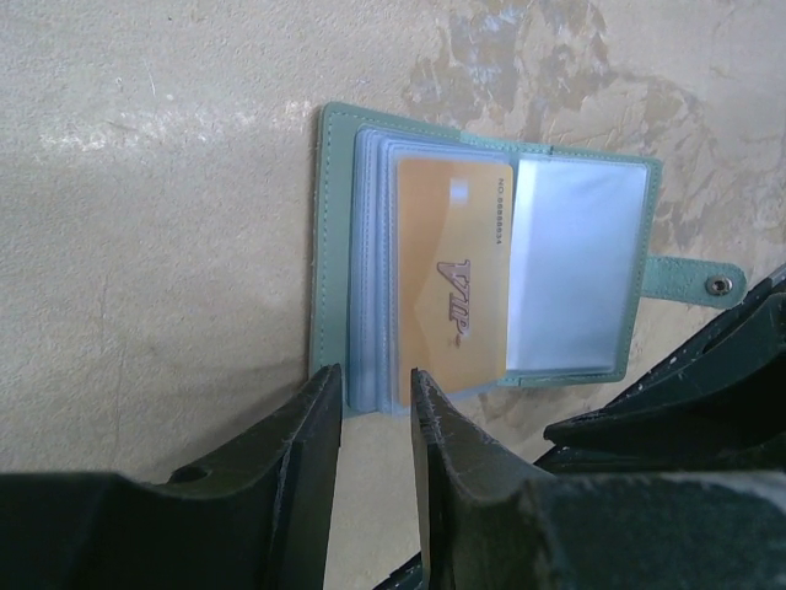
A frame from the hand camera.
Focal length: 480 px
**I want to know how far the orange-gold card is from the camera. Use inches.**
Roughly 6.7 in.

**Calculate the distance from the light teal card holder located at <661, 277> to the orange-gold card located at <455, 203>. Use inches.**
Roughly 4.6 in in a straight line.

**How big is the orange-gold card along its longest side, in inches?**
About 3.3 in.

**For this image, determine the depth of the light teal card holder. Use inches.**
Around 8.7 in.

